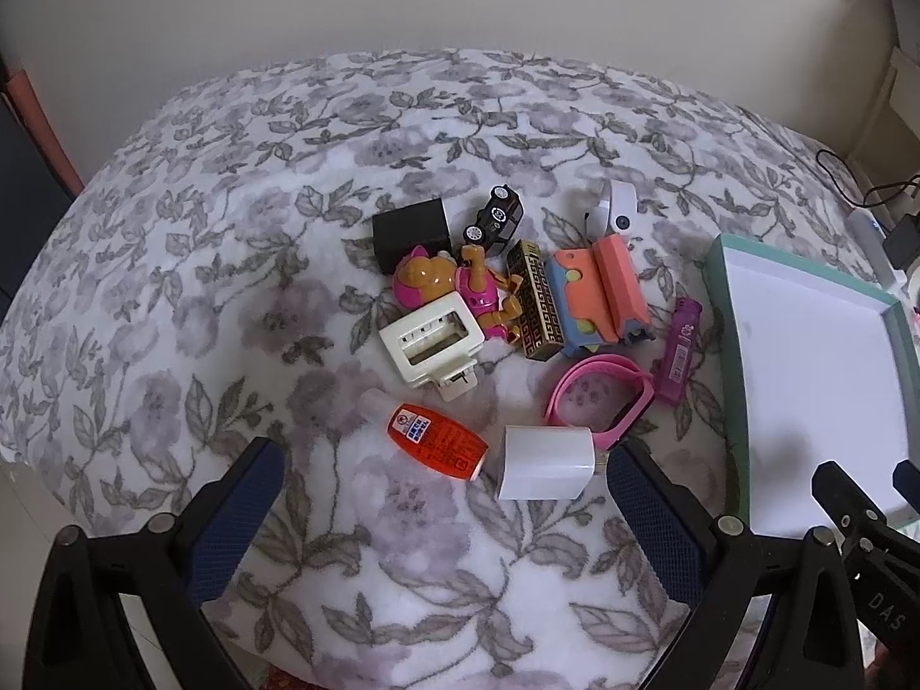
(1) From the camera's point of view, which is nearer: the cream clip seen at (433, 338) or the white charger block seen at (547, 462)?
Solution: It looks like the white charger block is nearer.
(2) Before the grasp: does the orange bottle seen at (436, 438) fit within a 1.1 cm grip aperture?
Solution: no
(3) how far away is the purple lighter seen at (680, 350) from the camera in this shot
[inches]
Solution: Around 8.3 in.
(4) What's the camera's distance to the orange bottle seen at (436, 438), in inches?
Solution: Roughly 7.5 in.
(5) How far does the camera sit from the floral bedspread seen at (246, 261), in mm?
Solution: Looks like 285 mm.
